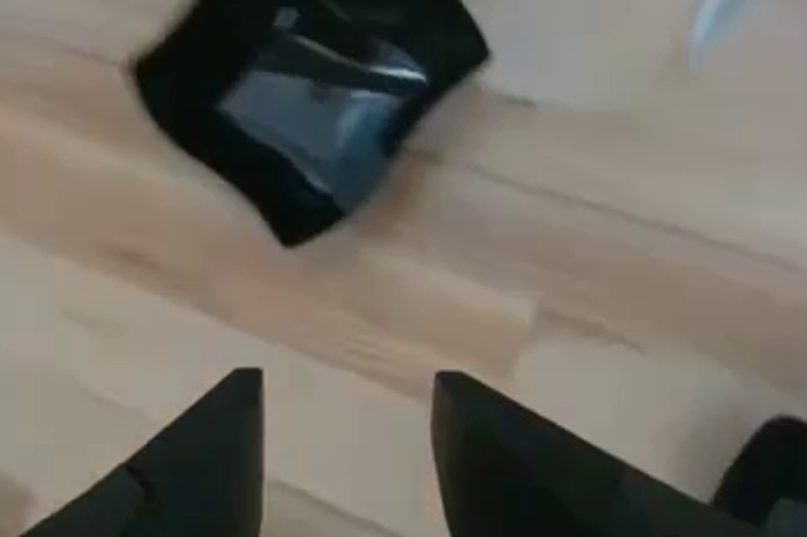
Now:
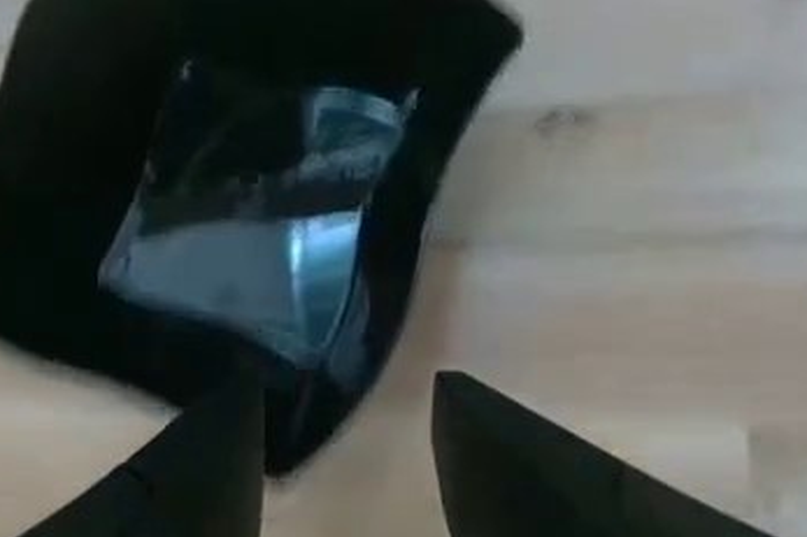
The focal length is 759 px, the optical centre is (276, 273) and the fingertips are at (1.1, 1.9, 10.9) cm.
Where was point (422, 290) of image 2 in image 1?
[394, 176]
